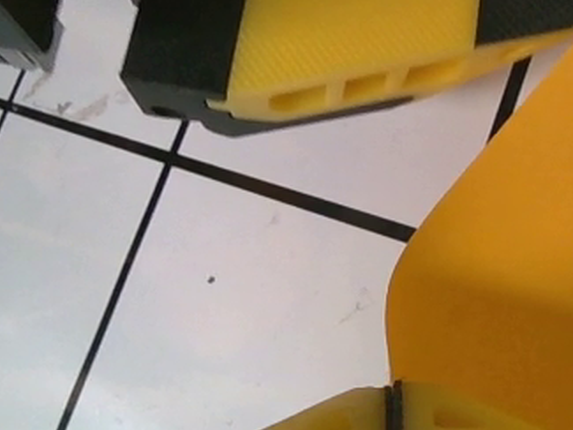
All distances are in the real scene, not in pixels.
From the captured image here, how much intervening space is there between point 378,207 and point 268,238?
0.108 ft

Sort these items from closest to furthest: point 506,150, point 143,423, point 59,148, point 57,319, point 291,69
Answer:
point 291,69 < point 506,150 < point 143,423 < point 57,319 < point 59,148

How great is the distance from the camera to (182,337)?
0.193 metres

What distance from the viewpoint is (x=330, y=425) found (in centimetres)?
8.1

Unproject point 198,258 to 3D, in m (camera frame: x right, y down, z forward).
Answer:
(-0.024, 0.012, 0.197)

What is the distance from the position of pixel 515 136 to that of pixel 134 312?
0.120 m

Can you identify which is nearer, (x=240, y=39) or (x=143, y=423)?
(x=240, y=39)

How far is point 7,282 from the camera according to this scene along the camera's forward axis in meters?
0.249

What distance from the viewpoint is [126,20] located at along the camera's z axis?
0.248 metres

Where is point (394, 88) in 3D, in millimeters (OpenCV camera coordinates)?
(18, -22, 117)

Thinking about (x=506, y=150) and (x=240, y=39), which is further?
(x=506, y=150)

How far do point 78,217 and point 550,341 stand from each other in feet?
0.519

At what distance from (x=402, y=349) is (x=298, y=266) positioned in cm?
3.7

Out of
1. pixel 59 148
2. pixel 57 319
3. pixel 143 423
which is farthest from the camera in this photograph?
pixel 59 148

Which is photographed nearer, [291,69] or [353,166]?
[291,69]

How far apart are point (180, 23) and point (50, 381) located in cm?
14.8

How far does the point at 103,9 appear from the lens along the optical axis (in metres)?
0.259

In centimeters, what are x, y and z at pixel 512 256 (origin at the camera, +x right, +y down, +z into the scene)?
(4.7, 0.9, 14.0)

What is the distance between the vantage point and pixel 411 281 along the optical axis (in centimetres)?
15.2

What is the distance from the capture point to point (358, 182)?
170 millimetres

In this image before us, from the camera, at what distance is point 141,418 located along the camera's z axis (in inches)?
7.67

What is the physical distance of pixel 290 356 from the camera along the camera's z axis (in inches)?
6.70

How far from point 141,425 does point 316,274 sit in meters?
0.065
